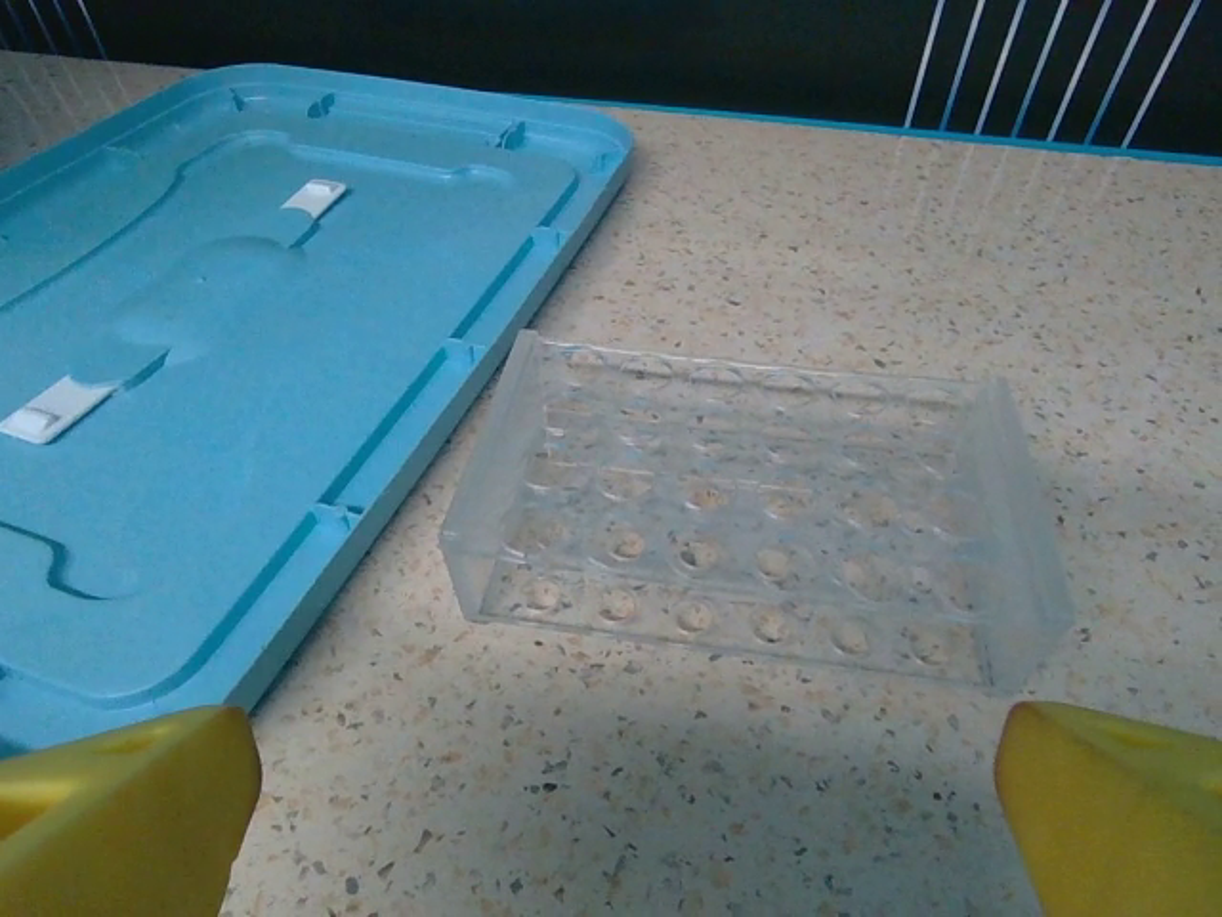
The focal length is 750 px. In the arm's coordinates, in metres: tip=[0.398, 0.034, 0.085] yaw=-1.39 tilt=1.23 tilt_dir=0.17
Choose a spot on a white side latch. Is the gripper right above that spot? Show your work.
White side latch: pixel (65, 402)
Spot straight below the gripper: (619, 902)
Gap right in the picture ≈ -0.174 m
Gap up in the picture ≈ 0.137 m
Picture right, in the arm's axes = (cos(yaw), sin(yaw)) = (cos(-1.39), sin(-1.39)) = (0.180, -0.984)
Picture up, in the arm's axes = (-sin(yaw), cos(yaw)) = (0.984, 0.180)
Move = gap right × picture right + gap up × picture up = -0.174 × (0.180, -0.984) + 0.137 × (0.984, 0.180) = (0.103, 0.196) m
New position = tip + move = (0.398, 0.034) + (0.103, 0.196) = (0.501, 0.230) m
Length of the move = √(0.103² + 0.196²) = 0.221 m
Lined up (within 0.02 m)? 0.221 ≥ 0.02, so no
